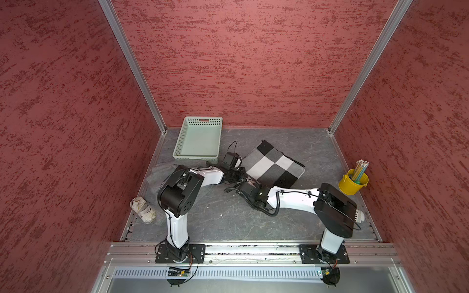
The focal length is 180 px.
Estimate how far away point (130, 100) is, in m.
0.903
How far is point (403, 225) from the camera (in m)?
0.731
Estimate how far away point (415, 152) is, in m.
0.682
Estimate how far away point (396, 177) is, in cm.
76.2
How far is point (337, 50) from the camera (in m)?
0.861
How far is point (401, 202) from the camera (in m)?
0.737
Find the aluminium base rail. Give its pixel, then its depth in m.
(116, 254), 0.768 m
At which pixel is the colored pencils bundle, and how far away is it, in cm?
(361, 166), 84.8 cm
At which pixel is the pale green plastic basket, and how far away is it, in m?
(198, 138), 1.196 m
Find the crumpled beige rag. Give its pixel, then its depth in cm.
(144, 210), 83.8 cm
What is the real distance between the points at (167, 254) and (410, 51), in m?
1.292
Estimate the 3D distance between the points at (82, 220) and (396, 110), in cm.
131.6
